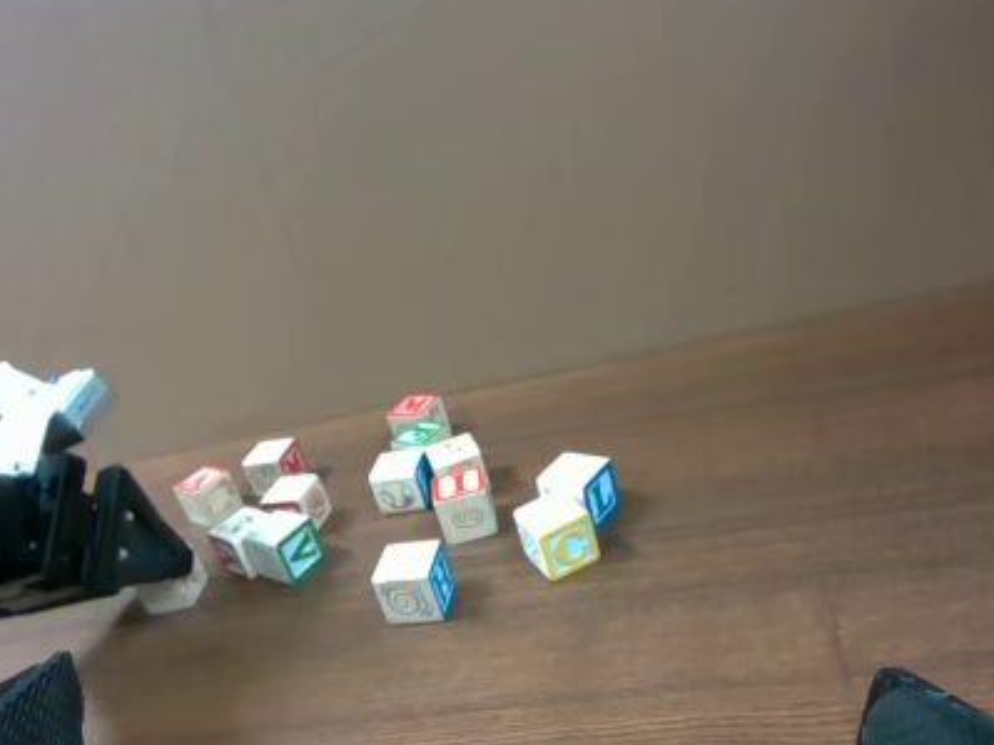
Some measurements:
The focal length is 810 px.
How far do I shift left or right to line up with the pale cube at (414, 576)? No need to be exact.
Left: 3 cm.
How far apart are the jaw tips and the red-faced cube at (464, 509)? No need to be exact.
36 cm.
Suppose you drive the end effector forward by 20 cm. Would you still come up short of the pale cube at (414, 576)?
Yes.
